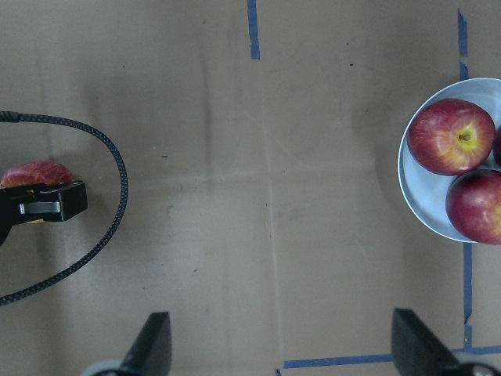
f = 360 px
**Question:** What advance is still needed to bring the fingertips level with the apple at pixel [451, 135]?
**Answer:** 0.201m

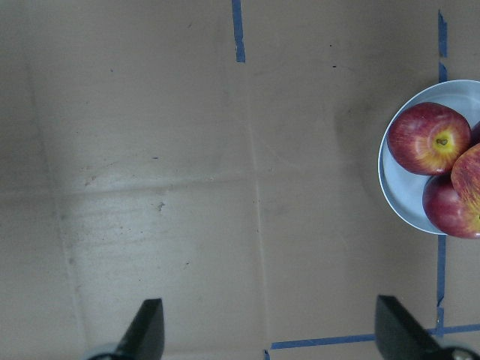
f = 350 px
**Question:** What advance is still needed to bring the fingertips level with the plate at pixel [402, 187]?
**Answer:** 0.266m

